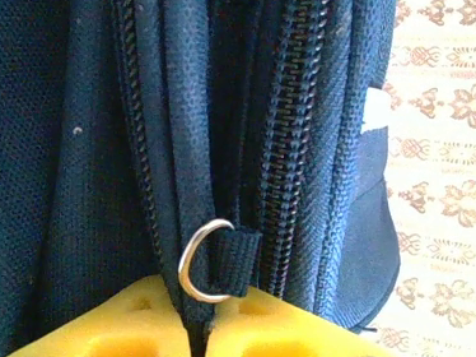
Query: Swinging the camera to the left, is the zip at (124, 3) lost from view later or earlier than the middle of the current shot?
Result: later
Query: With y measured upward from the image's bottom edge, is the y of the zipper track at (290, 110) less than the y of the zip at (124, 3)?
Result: yes
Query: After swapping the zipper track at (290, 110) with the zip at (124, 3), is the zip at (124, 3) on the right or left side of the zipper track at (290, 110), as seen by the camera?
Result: right
